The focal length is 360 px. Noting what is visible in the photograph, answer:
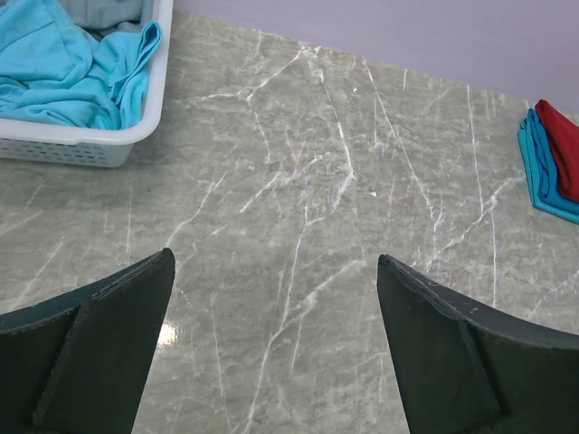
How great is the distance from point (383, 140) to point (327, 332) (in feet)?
1.040

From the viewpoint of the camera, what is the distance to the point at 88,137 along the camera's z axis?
11.31 inches

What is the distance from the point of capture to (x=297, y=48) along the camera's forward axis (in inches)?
23.09

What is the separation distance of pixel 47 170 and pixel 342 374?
381 mm

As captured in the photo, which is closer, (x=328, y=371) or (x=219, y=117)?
(x=328, y=371)

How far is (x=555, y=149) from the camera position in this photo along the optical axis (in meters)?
0.621

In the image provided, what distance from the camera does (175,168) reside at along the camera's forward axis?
1.376ft

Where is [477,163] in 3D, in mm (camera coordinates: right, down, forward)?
(328, -97, 610)

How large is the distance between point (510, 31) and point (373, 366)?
61.4 centimetres

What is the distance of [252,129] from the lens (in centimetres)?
48.2

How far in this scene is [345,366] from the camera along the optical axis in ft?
1.252

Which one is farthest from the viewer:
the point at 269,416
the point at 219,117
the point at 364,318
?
the point at 219,117

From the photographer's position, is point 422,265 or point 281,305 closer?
point 281,305

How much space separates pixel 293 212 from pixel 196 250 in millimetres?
130

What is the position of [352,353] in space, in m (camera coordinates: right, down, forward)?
(0.071, 0.149, 0.391)

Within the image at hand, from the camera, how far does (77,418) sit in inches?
3.30

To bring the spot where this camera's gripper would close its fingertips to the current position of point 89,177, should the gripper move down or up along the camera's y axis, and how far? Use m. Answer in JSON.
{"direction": "up", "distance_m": 0.063}

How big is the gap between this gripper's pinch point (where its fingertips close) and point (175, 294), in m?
0.242

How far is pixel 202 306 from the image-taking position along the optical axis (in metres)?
0.361

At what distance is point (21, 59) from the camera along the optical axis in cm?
30.2

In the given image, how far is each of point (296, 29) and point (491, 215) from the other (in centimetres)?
44.0

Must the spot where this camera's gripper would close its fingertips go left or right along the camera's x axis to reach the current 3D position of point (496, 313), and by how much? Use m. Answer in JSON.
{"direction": "right", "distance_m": 0.058}

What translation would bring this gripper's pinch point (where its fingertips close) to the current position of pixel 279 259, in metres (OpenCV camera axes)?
(-0.005, 0.029, 0.262)

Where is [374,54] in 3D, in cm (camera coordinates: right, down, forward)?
(15.7, -29.9, 63.8)

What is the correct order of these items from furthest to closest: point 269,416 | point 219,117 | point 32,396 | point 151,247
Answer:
point 219,117 > point 151,247 > point 269,416 > point 32,396

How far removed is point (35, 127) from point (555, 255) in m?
0.716

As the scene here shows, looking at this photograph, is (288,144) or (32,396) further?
(288,144)
